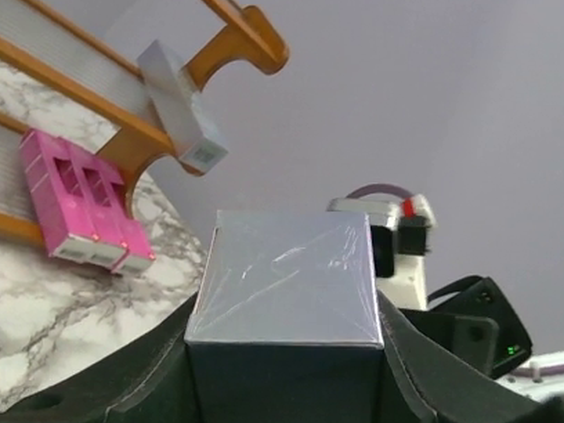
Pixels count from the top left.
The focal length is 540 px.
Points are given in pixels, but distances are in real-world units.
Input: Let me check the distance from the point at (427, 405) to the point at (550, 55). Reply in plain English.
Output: 80.8cm or so.
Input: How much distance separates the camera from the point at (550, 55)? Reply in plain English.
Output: I'd estimate 74.7cm.
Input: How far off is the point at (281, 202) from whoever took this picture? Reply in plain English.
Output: The point at (281, 202) sits about 86.2cm away.
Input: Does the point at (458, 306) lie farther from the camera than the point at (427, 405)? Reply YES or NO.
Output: YES
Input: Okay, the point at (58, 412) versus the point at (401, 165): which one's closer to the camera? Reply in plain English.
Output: Closer: the point at (58, 412)
